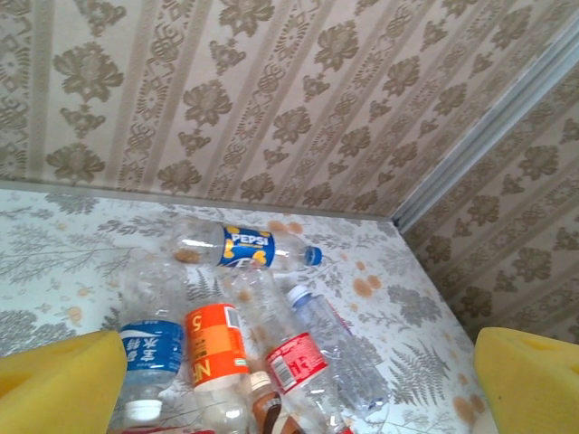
1. If the hand sits mid-frame, which side of it, left or right, has less room to spare because of the blue-labelled bottle at 200,241?
left
2. Scanning the image left to right, which of the blue-labelled bottle at 200,241 or the blue cap at 312,252 would the arm reach last?
the blue cap
